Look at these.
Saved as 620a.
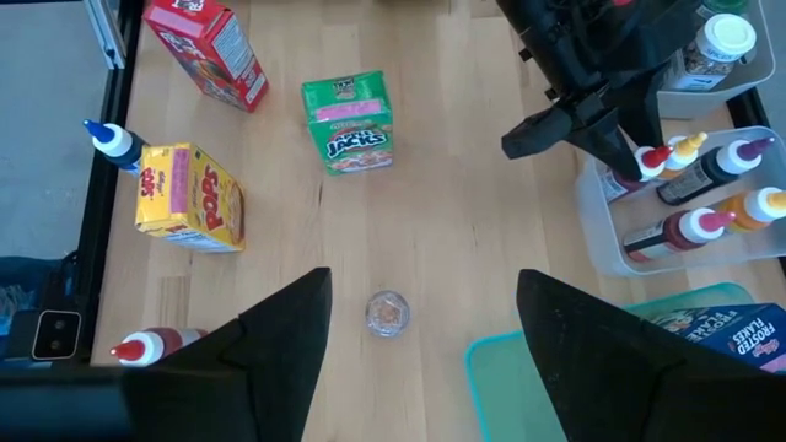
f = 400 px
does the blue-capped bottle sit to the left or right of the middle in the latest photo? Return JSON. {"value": "left"}
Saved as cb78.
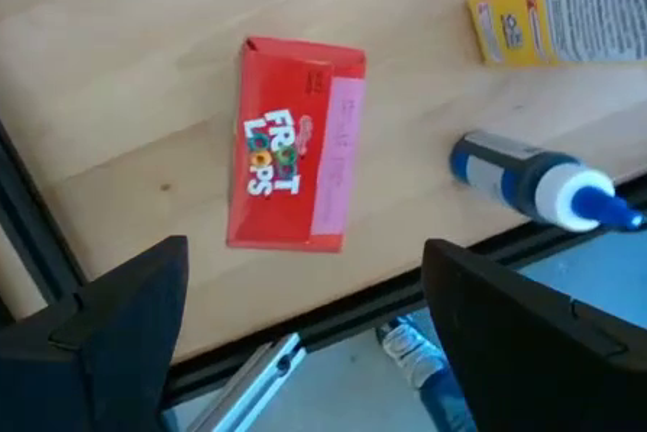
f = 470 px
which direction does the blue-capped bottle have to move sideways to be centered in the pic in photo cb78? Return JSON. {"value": "left"}
